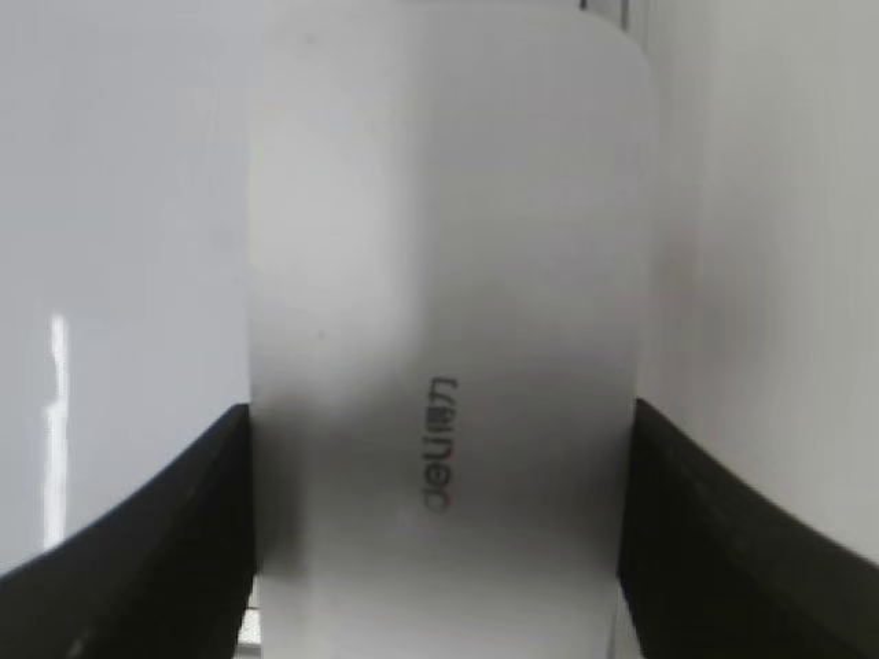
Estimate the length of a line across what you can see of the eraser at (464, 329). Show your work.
True size ≈ 6.1 cm
Edges: (250, 329), (637, 329)
Size in the image = 637 − 250 = 387 px
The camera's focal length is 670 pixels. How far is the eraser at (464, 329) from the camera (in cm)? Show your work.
Distance = focal length × true size / size in the image = 670 × 6.1 / 387 = 10.6 cm
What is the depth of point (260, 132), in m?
0.102
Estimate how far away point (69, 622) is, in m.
0.061
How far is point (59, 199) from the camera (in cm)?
21.8
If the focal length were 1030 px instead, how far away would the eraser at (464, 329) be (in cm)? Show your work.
Distance = focal length × true size / size in the image = 1030 × 6.1 / 387 = 16.2 cm
